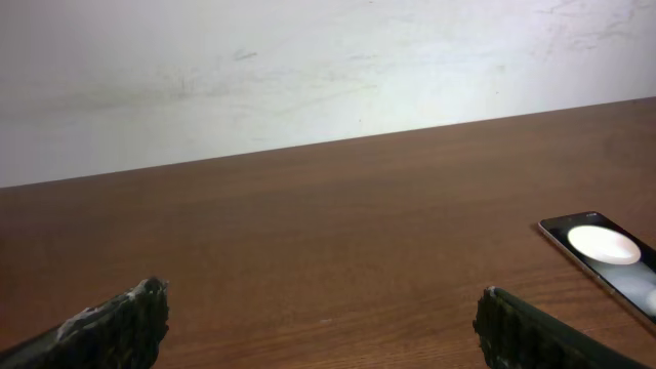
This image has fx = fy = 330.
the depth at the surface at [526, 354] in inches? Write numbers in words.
Three inches.
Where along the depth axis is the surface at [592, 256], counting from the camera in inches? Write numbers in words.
Thirteen inches.
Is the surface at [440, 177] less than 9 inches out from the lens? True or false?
False.
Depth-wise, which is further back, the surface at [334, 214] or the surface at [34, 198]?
The surface at [34, 198].
